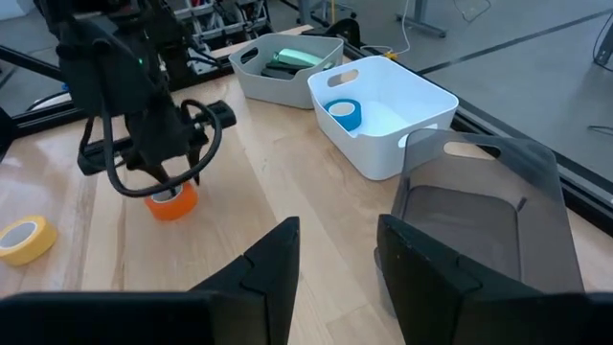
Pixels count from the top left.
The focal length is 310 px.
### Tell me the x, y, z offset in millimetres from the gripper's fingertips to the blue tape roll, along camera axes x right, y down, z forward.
[48, -123, 390]

